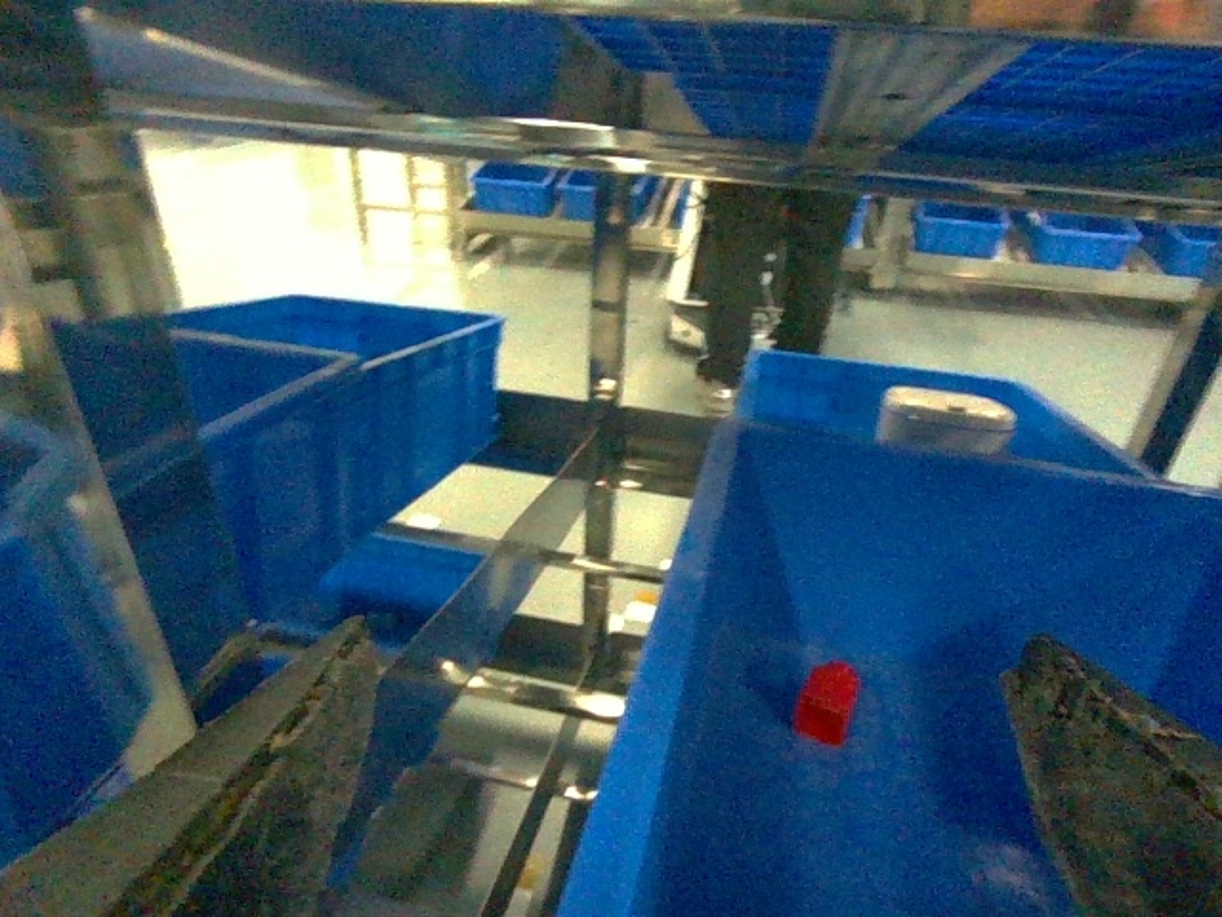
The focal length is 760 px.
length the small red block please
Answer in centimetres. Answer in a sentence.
The true length of the small red block, not its pixel size, is 5.5 cm.

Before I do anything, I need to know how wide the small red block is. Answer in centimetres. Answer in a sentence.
To grasp the small red block, the gripper must open about 3.4 cm.

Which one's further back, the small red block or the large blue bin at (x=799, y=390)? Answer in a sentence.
Between the small red block and the large blue bin at (x=799, y=390), the more distant from the lens is the large blue bin.

